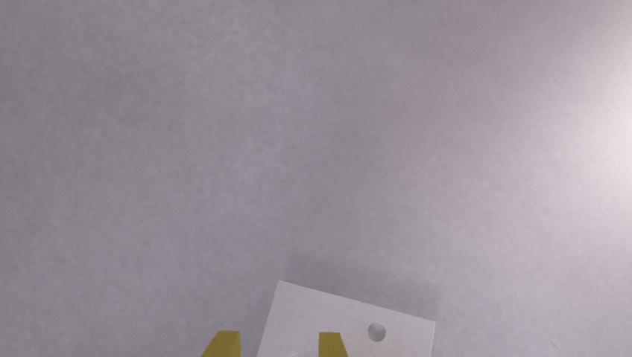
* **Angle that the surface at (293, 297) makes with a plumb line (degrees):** 90°
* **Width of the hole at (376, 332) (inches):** 0.4 inches
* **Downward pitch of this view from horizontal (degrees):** 66°
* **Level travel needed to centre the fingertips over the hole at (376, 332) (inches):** 1.0 inches
